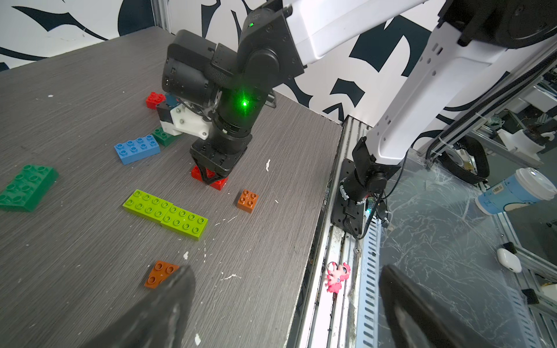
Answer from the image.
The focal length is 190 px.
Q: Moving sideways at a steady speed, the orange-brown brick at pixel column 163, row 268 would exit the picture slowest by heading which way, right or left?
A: right
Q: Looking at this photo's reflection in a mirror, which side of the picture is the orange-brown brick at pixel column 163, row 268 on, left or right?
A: right
